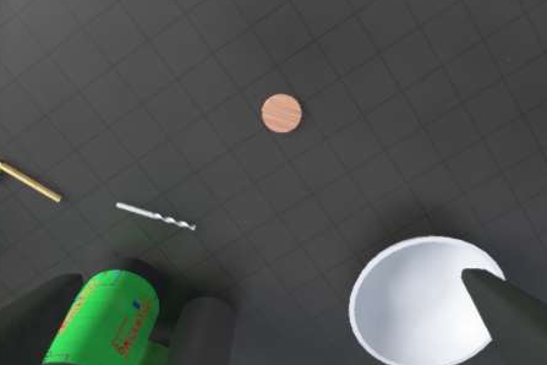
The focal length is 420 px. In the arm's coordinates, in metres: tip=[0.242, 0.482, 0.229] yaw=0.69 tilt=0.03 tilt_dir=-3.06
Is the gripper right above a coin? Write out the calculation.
Coin: pixel (282, 113)
Going straight down, the gripper lands at: (281, 125)
Offset right in the picture ≈ 0.001 m
Offset up in the picture ≈ 0.009 m
Picture right, in the arm's axes = (cos(yaw), sin(yaw)) = (cos(0.69), sin(0.69)) = (0.771, 0.637)
Picture up, in the arm's axes = (-sin(yaw), cos(yaw)) = (-0.637, 0.771)
Move = offset right × picture right + offset up × picture up = 0.001 × (0.771, 0.637) + 0.009 × (-0.637, 0.771) = (-0.005, 0.008) m
Target = tip + move = (0.242, 0.482) + (-0.005, 0.008) = (0.237, 0.490) m
Length of the move = √((-0.005)² + 0.008²) = 0.009 m
Lined up (within 0.02 m)? 0.009 < 0.02, so yes
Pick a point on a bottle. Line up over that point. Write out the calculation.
Bottle: pixel (96, 348)
Going straight down, the gripper lands at: (281, 125)
Offset right in the picture ≈ -0.092 m
Offset up in the picture ≈ -0.094 m
Picture right, in the arm's axes = (cos(yaw), sin(yaw)) = (cos(0.69), sin(0.69)) = (0.771, 0.637)
Picture up, in the arm's axes = (-sin(yaw), cos(yaw)) = (-0.637, 0.771)
Move = offset right × picture right + offset up × picture up = -0.092 × (0.771, 0.637) + (-0.094) × (-0.637, 0.771) = (-0.011, -0.131) m
Target = tip + move = (0.242, 0.482) + (-0.011, -0.131) = (0.231, 0.351) m
Length of the move = √((-0.011)² + (-0.131)²) = 0.131 m
Lined up to begin with (within 0.02 m)? 0.131 ≥ 0.02, so no
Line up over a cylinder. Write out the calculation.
Cylinder: pixel (196, 363)
Going straight down, the gripper lands at: (281, 125)
Offset right in the picture ≈ -0.047 m
Offset up in the picture ≈ -0.120 m
Picture right, in the arm's axes = (cos(yaw), sin(yaw)) = (cos(0.69), sin(0.69)) = (0.771, 0.637)
Picture up, in the arm's axes = (-sin(yaw), cos(yaw)) = (-0.637, 0.771)
Move = offset right × picture right + offset up × picture up = -0.047 × (0.771, 0.637) + (-0.120) × (-0.637, 0.771) = (0.040, -0.122) m
Target = tip + move = (0.242, 0.482) + (0.040, -0.122) = (0.282, 0.360) m
Length of the move = √(0.040² + (-0.122)²) = 0.128 m
Lined up to begin with (within 0.02 m)? 0.128 ≥ 0.02, so no
